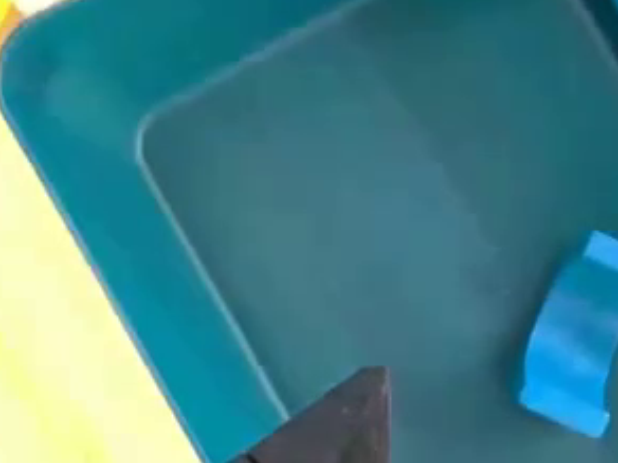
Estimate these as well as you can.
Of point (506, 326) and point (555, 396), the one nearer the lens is point (555, 396).
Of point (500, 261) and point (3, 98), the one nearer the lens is point (3, 98).
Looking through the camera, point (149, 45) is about 9.1in away.
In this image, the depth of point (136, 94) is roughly 9.9in.
